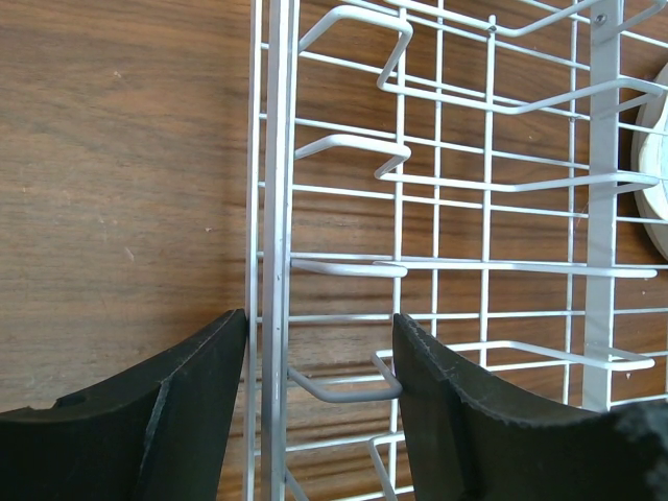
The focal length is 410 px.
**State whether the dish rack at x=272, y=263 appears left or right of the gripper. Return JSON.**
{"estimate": "left"}

